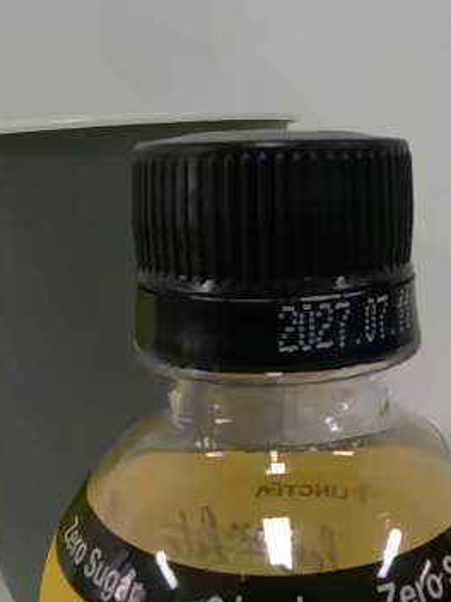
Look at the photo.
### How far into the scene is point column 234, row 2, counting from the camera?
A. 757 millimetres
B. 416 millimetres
B.

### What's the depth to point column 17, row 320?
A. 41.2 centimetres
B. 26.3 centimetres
B.

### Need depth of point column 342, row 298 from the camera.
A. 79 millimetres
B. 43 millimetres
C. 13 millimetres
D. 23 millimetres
A.

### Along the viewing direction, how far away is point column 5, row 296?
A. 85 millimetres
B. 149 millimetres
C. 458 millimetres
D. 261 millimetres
D.

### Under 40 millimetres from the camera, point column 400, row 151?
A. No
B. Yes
A.

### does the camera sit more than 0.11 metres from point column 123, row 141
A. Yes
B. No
A.

